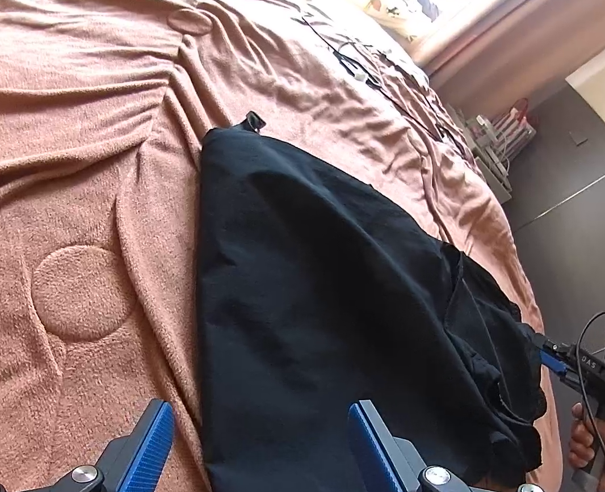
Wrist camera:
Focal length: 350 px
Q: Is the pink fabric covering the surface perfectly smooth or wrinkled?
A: The pink fabric is wrinkled.
Q: Which is further into the scene, the surface at (x=191, y=97) or the surface at (x=389, y=268)?
A: surface at (x=191, y=97)
Q: what depth is the surface at (x=340, y=89) at
(Unit: inches) Leave out the unit.
A: 17.6
Q: Is the surface at (x=392, y=110) nearer to the point the photo was taken from than the black pants @ (x=311, y=317)?
A: no
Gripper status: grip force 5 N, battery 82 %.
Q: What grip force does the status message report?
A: The reported grip force is 5 N.
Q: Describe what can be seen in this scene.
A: A black piece of fabric, which looks like a garment, lies on a pinkish, wrinkled cover. Gripper jaws with blue pads are at the bottom, and a hand holds another dark device with a blue part at the right. Some cables lie on the cover near the top, and a grey floor is visible beyond its edge.
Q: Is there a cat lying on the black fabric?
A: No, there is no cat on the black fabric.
